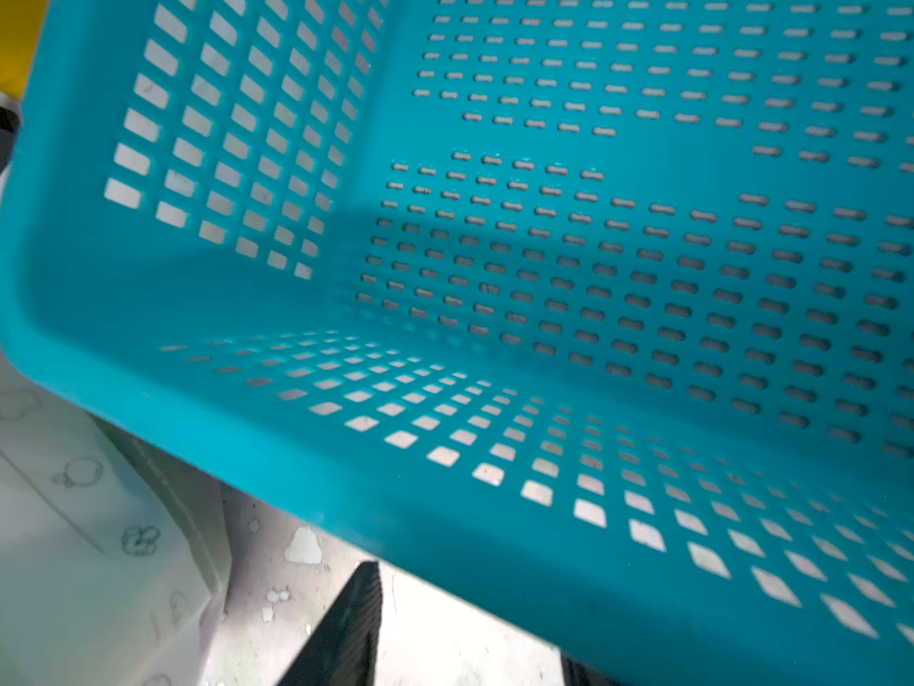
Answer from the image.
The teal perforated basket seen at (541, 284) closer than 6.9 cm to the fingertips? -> no
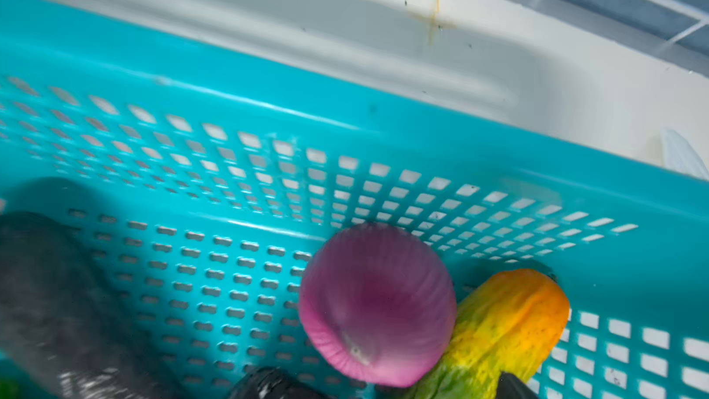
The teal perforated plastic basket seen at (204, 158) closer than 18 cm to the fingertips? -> yes
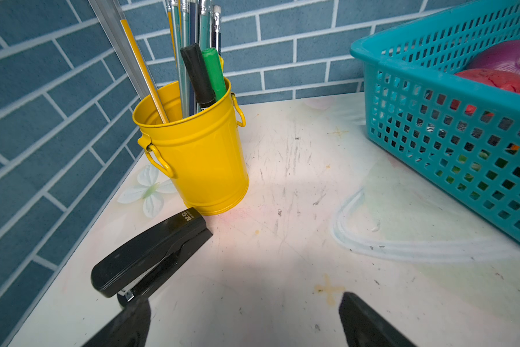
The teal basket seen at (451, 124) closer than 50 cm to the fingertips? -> yes
